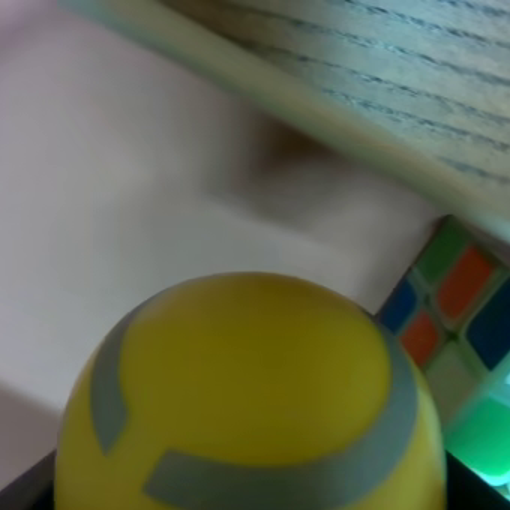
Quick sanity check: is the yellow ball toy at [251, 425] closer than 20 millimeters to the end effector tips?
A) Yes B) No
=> B) No
